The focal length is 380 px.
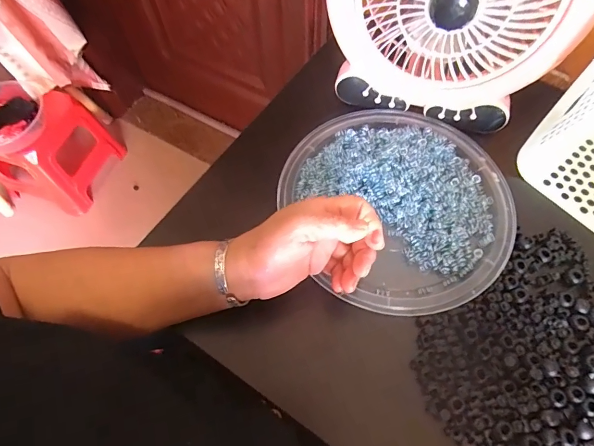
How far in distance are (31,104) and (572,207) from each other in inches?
53.35

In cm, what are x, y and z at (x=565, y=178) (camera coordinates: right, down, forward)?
(29.7, -5.0, 42.0)

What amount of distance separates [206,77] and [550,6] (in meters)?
1.128

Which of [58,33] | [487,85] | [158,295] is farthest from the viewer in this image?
[58,33]

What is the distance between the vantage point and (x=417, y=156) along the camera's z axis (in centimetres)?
41.7

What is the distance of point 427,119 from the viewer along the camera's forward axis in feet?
1.460

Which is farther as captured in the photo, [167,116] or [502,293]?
[167,116]

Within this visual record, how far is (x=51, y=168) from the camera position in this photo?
3.739 ft

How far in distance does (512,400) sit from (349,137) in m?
0.296

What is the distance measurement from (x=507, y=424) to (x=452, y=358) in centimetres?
6.1

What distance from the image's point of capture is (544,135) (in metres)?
0.398

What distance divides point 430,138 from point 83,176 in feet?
3.725

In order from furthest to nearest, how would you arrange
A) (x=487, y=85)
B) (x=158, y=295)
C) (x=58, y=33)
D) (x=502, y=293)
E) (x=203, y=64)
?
(x=203, y=64) > (x=58, y=33) > (x=487, y=85) > (x=502, y=293) > (x=158, y=295)

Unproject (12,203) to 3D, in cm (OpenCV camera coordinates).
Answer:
(-96.7, -6.6, 129.1)

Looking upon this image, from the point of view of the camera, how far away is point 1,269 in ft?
1.034

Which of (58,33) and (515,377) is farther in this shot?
(58,33)

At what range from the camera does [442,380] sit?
0.326 metres

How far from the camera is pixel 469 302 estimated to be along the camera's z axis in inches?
13.88

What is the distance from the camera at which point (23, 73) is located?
109.9 cm

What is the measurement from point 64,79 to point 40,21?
0.163m

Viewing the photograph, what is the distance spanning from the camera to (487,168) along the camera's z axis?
0.418 metres

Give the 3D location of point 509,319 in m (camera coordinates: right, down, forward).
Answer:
(0.194, 0.088, 0.347)

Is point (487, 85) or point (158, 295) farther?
point (487, 85)
